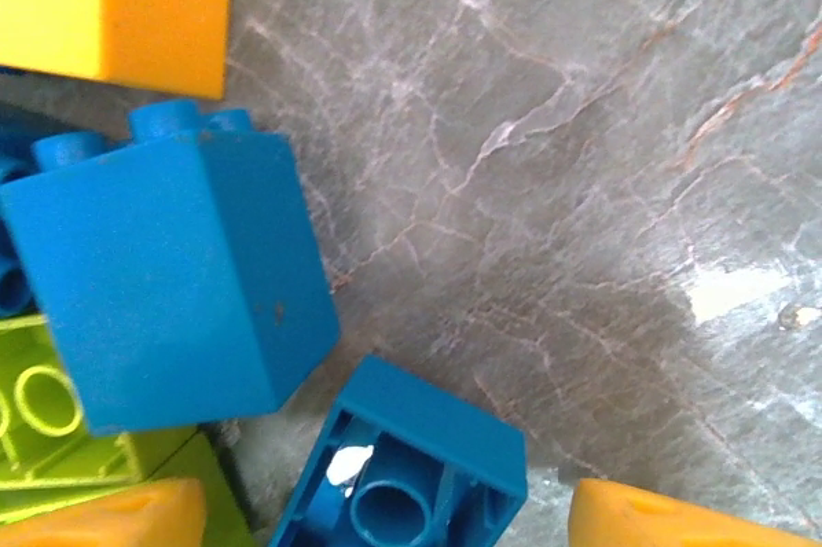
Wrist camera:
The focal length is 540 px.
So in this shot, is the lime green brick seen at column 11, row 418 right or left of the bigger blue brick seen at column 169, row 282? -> Left
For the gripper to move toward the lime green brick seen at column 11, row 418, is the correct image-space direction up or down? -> Up
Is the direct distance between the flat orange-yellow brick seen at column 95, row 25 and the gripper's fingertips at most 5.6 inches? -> Yes
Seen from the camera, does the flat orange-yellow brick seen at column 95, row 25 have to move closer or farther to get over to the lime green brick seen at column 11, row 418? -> Farther
